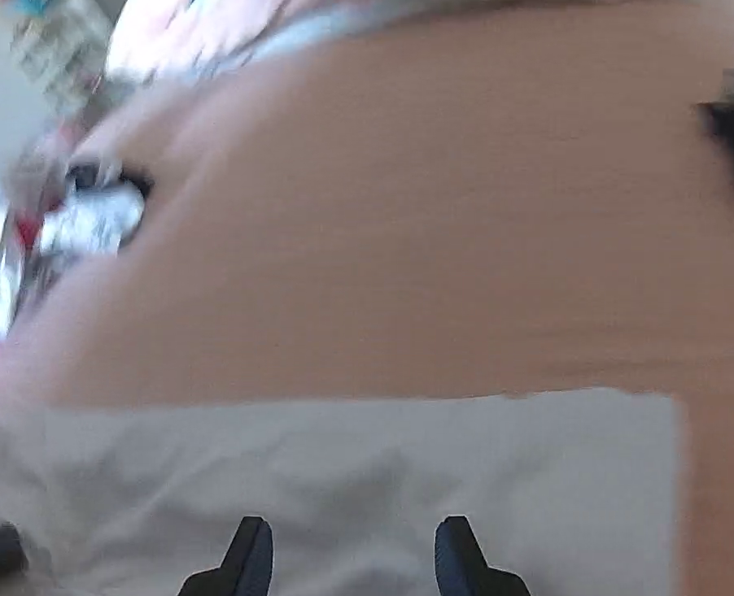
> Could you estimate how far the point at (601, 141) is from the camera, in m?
0.273 m or so.
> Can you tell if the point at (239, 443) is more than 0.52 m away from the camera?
No
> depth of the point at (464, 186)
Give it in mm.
The camera is 288 mm from the point at (464, 186).
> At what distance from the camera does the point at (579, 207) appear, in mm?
About 239 mm from the camera.
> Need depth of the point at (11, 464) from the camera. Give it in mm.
It's about 292 mm away.
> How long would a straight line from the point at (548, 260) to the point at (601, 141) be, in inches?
I get 4.4 in.
